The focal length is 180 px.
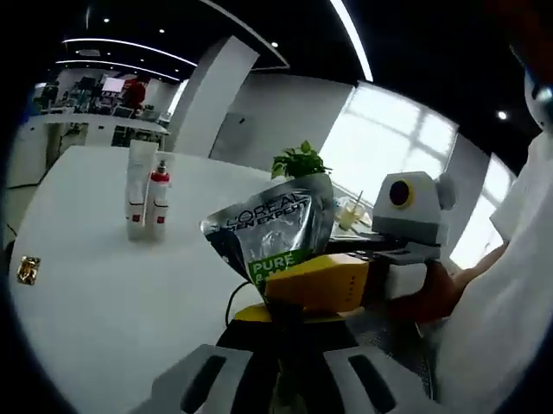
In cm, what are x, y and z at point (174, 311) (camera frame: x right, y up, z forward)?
(-16.0, -13.5, 20.2)

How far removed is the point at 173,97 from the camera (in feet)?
13.47

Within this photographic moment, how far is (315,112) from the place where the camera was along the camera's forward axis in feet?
8.07

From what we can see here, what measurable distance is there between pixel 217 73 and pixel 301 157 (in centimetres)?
219.9

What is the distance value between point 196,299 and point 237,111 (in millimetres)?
3715

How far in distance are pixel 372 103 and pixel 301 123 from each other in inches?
46.60

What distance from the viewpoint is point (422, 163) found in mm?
1858

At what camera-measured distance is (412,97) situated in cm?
172.7

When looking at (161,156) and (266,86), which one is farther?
(266,86)

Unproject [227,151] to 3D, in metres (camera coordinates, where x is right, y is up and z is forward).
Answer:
(-1.106, 1.289, 3.243)

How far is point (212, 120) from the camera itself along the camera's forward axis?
2.42 metres

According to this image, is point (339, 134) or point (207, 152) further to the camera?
point (207, 152)

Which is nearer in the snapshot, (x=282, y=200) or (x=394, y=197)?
(x=282, y=200)

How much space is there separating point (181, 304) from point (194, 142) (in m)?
2.86

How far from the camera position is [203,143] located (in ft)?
8.41

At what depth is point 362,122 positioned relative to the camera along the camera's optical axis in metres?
2.20

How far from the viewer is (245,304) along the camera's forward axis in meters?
0.28
